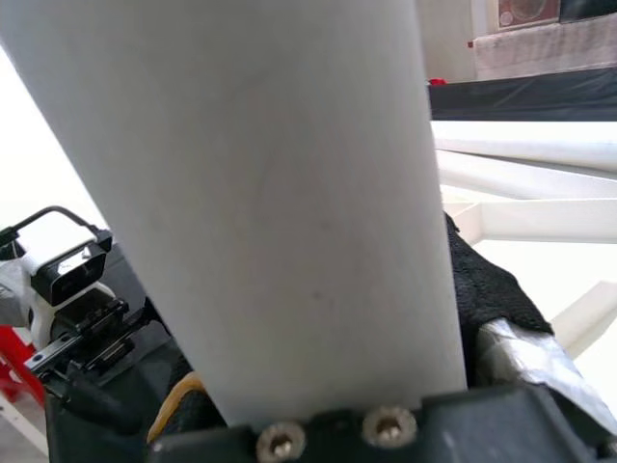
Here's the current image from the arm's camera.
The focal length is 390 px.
additional distance the spot at pixel (579, 236) beyond the spot at pixel (313, 410): 0.285 m.
